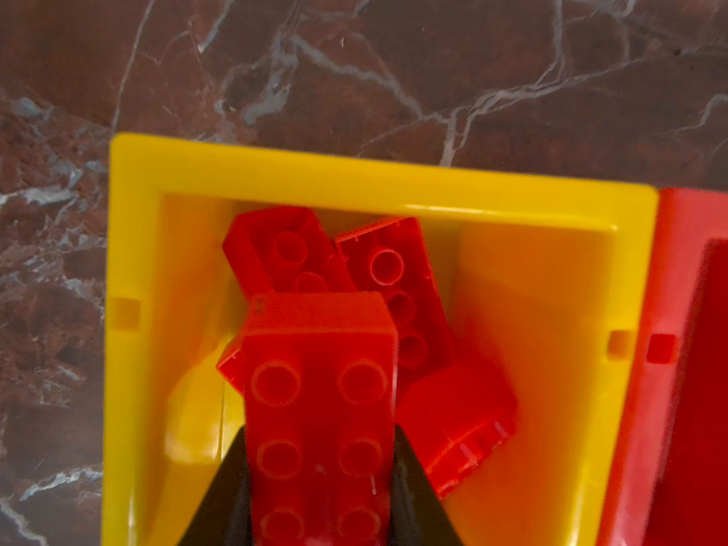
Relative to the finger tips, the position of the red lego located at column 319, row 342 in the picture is higher.
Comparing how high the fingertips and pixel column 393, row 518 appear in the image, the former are higher.
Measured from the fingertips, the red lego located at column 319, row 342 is 41 mm away.
